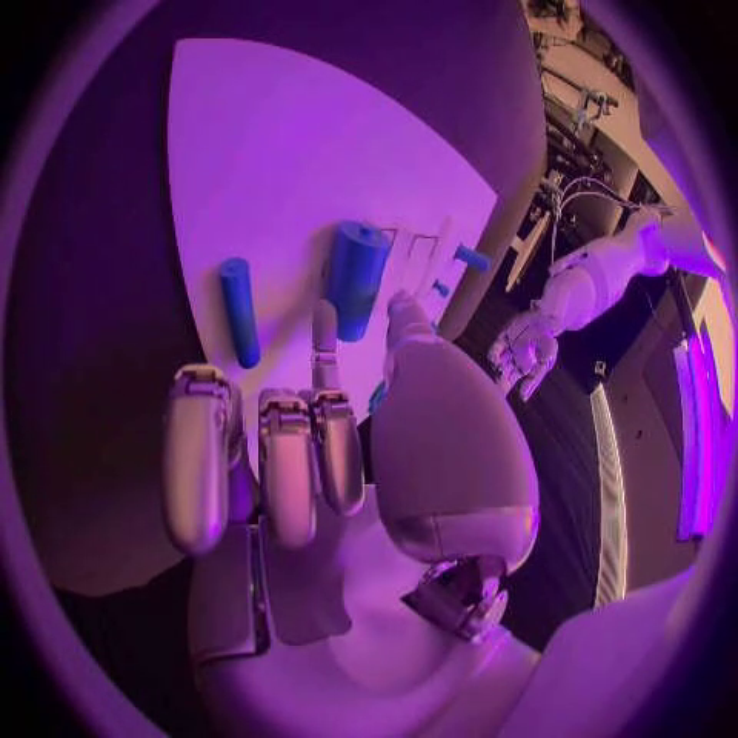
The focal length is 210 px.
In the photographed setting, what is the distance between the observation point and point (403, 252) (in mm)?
154

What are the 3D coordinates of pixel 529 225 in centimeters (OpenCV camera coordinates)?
(121.9, -84.2, 110.3)

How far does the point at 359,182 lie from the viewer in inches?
4.19

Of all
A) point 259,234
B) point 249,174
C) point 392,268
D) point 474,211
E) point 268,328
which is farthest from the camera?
point 474,211

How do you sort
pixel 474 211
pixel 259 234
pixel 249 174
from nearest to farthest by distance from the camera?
pixel 249 174, pixel 259 234, pixel 474 211

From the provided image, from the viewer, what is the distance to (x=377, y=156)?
0.102 meters

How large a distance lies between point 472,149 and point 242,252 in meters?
0.226

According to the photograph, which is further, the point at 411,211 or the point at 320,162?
the point at 411,211

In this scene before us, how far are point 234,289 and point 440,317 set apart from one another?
0.365 meters

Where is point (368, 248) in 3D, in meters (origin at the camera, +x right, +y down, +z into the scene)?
(0.002, -0.050, 0.103)

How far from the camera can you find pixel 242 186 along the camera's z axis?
0.067 m

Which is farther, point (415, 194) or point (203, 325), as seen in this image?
point (415, 194)

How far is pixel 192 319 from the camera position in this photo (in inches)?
3.30

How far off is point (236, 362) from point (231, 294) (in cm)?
5.0

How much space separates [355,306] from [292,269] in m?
0.042

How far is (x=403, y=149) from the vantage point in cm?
10.9

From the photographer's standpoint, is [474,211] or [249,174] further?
[474,211]

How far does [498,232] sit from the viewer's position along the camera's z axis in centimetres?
37.1

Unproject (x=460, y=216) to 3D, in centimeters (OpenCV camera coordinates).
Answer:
(11.5, -14.6, 20.8)

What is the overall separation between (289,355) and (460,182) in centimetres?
21.6

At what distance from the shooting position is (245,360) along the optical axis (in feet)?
0.343

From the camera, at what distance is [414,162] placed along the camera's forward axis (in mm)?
121

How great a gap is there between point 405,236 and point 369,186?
0.042m
